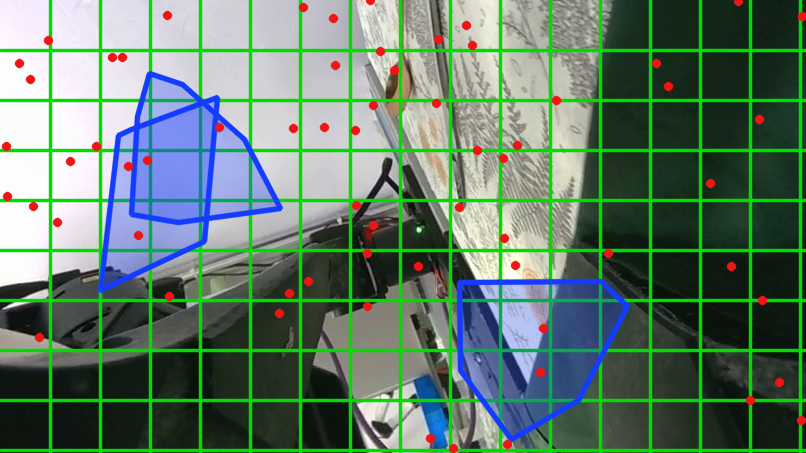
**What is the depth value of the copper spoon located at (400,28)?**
Looking through the camera, the copper spoon located at (400,28) is about 35.5 centimetres away.

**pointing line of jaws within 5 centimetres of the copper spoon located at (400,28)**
No.

